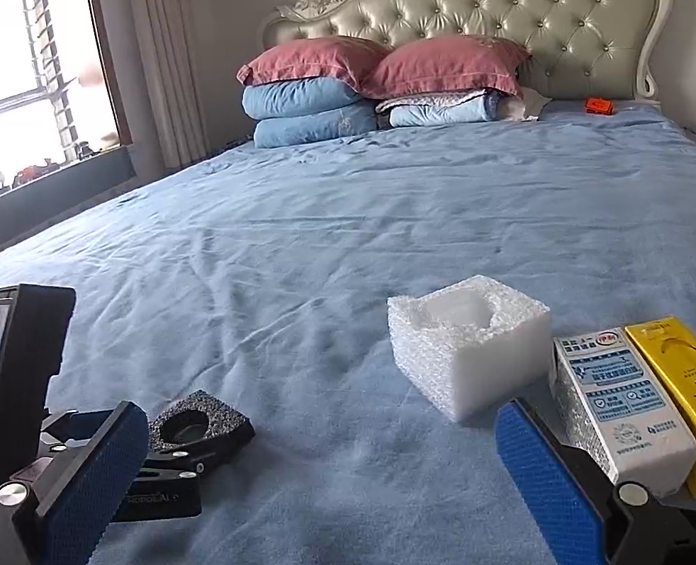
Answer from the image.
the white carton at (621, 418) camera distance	17.9 centimeters.
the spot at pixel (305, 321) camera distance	41.0 centimeters.
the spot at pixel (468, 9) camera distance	162.7 centimeters.
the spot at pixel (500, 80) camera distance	132.6 centimeters.
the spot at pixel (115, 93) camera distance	190.2 centimeters.
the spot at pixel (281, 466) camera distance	24.9 centimeters.
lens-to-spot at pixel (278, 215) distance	76.2 centimeters.
